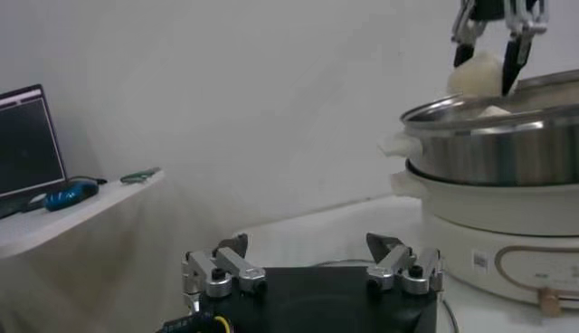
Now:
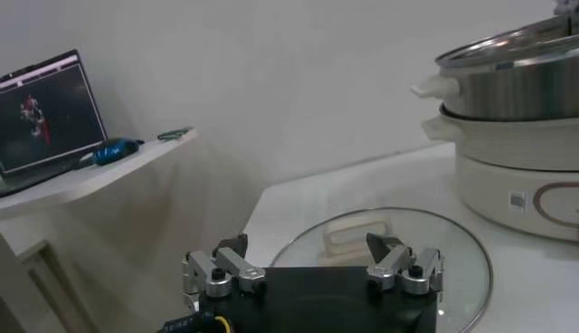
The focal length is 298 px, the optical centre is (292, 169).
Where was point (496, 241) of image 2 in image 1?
[461, 300]
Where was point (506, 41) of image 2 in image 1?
[463, 101]
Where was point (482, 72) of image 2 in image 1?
[443, 136]
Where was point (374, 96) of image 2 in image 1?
[345, 143]
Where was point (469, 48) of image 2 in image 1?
[431, 106]
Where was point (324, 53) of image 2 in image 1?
[297, 101]
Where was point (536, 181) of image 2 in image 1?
[496, 243]
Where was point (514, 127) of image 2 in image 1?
[473, 190]
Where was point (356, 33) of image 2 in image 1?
[328, 84]
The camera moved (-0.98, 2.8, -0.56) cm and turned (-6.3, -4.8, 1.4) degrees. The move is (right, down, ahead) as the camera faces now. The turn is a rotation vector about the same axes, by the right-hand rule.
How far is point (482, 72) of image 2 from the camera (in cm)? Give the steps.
In image 1: (443, 136)
Lens distortion: small
With the camera's turn undone = (443, 136) rotated by (6.3, 4.8, -1.4) degrees = (478, 96)
Disparity in y = 96 - 72 = 24 px
Pixels from centre = 96 - 169 = -73 px
Depth = (focal length * move down - pixels from centre * move ahead) / disparity = (298 * 2.8 - (-73) * (-0.56)) / 24 = (834.4 - 40.88) / 24 = 793.52 / 24 = 33.1 cm
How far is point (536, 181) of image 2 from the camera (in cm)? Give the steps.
In image 1: (496, 243)
Lens distortion: small
With the camera's turn undone = (496, 243) rotated by (6.3, 4.8, -1.4) degrees = (532, 207)
Disparity in y = 207 - 181 = 26 px
Pixels from centre = 207 - 169 = 38 px
Depth = (focal length * move down - pixels from centre * move ahead) / disparity = (298 * 2.8 - 38 * (-0.56)) / 26 = (834.4 - (-21.28)) / 26 = 855.68 / 26 = 32.9 cm
